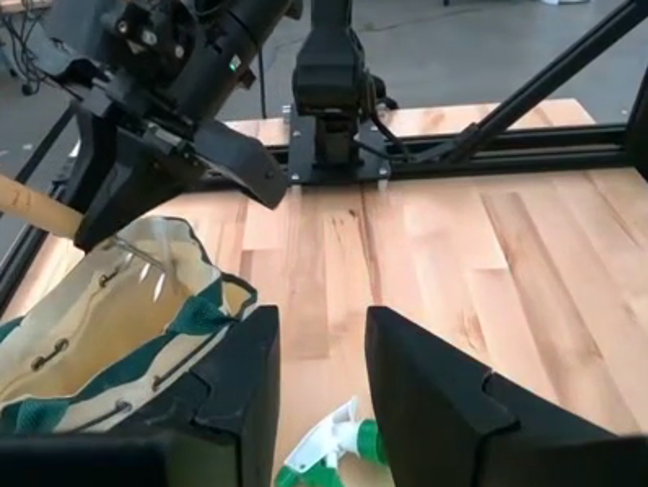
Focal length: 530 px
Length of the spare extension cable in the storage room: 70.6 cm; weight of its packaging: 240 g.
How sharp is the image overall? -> The image is somewhat soft, with fine details slightly blurred.
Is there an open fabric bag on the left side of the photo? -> Yes, there is.
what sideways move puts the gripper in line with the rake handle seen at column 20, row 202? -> 14.0 cm to the left
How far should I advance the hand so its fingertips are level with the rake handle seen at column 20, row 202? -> 15.7 cm
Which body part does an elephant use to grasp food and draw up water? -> An elephant uses its trunk to grasp food and draw up water.
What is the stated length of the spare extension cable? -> 70.6 cm
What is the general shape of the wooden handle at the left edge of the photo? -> The wooden handle is a rounded, cylindrical rod.
